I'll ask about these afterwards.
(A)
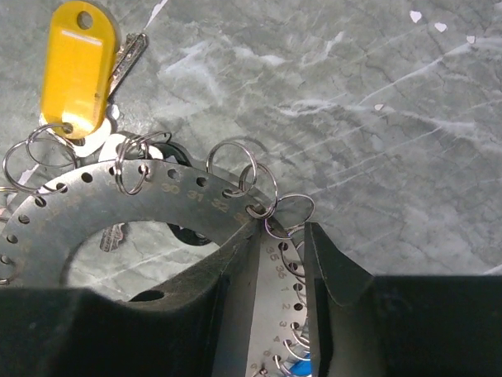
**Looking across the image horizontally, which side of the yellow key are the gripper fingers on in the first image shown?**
Right

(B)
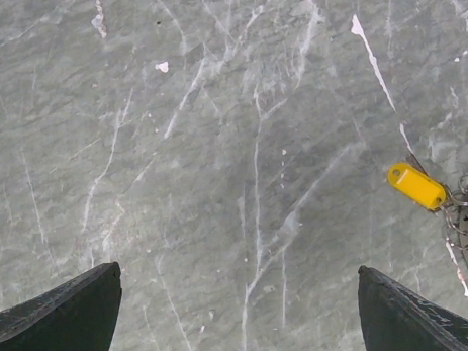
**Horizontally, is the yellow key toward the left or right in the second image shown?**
Right

